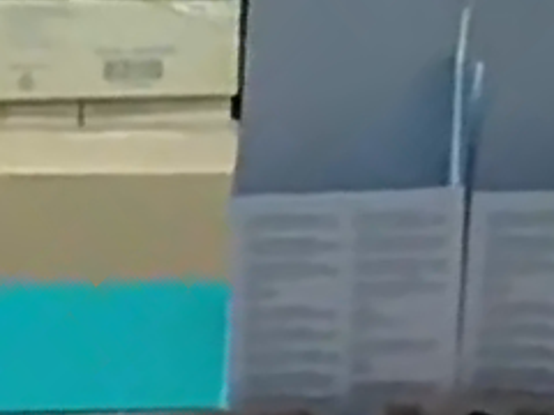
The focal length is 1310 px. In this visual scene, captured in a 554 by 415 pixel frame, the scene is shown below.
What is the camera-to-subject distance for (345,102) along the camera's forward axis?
934 mm

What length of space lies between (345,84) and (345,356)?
0.196 meters

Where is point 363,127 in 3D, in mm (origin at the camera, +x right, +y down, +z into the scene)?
(59, -55, 935)

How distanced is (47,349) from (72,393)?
0.242ft

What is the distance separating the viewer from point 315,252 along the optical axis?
82.9cm

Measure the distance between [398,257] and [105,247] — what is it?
1.034m

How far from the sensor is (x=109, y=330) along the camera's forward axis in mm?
1357

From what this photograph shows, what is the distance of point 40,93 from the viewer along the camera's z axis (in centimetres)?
218.2

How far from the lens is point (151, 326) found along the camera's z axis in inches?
52.58

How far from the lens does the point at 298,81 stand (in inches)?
36.65

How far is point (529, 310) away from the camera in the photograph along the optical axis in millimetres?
864

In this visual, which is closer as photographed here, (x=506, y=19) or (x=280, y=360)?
(x=280, y=360)

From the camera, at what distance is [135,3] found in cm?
211.6

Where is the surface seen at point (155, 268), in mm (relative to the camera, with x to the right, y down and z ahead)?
(-168, 85, 1823)

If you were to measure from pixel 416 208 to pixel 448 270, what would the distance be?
4.4cm

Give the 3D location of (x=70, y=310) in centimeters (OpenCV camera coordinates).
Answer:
(-22.1, 11.0, 139.1)

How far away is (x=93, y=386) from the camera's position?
131.2 cm

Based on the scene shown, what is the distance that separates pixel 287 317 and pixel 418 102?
185mm

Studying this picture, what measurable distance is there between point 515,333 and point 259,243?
17.5 cm
